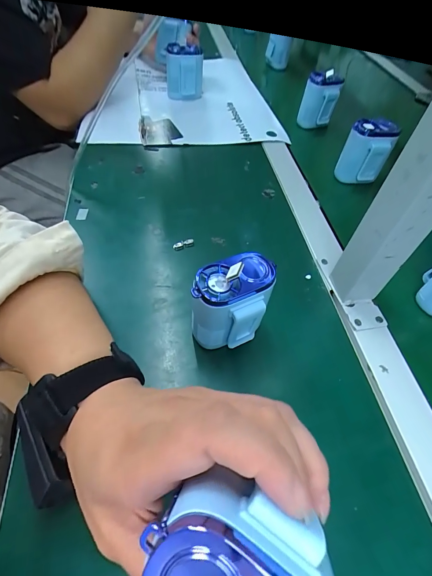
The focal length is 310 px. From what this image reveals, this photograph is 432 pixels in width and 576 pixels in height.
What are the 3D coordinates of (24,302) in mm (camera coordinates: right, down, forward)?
(-139, 10, 225)

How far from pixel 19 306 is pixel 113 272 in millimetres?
130

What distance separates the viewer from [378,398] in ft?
0.914

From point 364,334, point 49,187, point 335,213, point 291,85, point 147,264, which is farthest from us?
point 291,85

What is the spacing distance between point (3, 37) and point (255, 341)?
517 mm

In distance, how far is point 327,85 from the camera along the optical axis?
52.3 cm

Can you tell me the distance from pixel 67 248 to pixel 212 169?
273 mm

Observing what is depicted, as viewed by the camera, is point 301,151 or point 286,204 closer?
point 286,204

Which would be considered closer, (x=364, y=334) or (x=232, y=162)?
(x=364, y=334)

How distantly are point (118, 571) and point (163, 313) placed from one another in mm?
193

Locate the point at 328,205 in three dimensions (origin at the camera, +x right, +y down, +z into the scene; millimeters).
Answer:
(189, -138, 522)

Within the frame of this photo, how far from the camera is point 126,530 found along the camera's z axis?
0.132 m

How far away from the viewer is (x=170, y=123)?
56.4 cm

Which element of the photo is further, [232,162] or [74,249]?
[232,162]

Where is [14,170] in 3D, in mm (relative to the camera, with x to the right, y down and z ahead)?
(-407, -237, 625)

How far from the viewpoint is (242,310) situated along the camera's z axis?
239 millimetres

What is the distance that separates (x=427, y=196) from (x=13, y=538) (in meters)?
0.356

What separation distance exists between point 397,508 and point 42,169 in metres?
0.726

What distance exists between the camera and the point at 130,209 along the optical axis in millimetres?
406

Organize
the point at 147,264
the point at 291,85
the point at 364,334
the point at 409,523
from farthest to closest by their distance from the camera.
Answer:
the point at 291,85, the point at 147,264, the point at 364,334, the point at 409,523

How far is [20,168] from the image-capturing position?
0.622 metres

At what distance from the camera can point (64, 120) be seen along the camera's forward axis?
56.9 centimetres

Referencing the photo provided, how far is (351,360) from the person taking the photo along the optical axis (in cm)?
29.5
